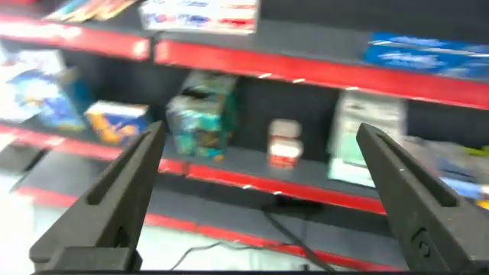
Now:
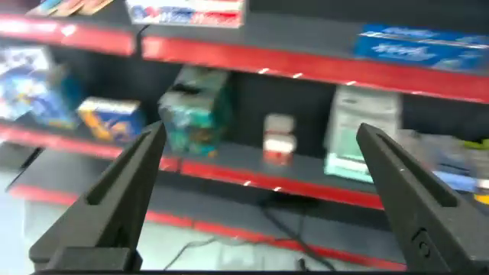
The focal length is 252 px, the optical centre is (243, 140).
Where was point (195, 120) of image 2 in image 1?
[202, 124]
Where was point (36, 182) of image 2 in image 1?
[41, 184]
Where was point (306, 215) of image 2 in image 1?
[310, 220]
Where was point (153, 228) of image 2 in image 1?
[158, 232]
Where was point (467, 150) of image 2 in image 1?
[471, 156]
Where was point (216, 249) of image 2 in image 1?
[219, 253]
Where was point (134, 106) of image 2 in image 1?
[141, 110]
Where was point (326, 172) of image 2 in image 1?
[330, 176]
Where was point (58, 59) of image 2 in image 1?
[69, 63]
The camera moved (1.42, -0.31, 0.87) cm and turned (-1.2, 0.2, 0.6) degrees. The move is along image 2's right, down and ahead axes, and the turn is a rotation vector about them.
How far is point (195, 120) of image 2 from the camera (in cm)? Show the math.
In image 1: (202, 124)
Lens distortion: small
With the camera's turn undone = (202, 124) rotated by (1.2, -0.2, -0.6) degrees = (201, 119)
Disparity in x = 201 - 195 = 6 px, too small to triangulate
Estimated depth ≈ 63.3 cm
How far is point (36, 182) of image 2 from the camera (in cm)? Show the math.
In image 1: (41, 184)
Lens distortion: small
With the camera's turn undone = (41, 184) rotated by (1.2, -0.2, -0.6) degrees = (41, 181)
Disparity in x = 41 - 36 = 5 px, too small to triangulate
Estimated depth ≈ 100.5 cm
